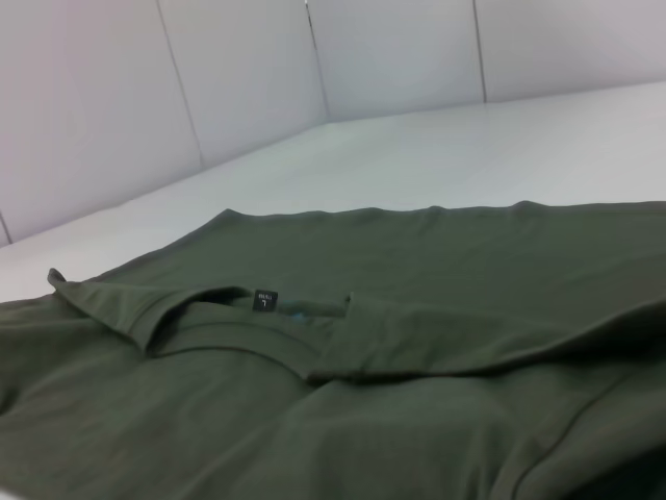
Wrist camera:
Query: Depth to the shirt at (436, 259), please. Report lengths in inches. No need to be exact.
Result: That's 19 inches.
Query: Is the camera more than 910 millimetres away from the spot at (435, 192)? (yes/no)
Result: No.
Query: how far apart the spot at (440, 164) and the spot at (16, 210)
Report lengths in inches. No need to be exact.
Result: Close to 24 inches.
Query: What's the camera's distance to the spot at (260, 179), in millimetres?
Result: 988 millimetres.
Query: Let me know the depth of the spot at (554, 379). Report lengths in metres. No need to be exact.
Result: Roughly 0.30 metres.
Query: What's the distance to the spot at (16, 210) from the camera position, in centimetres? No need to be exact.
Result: About 92 centimetres.
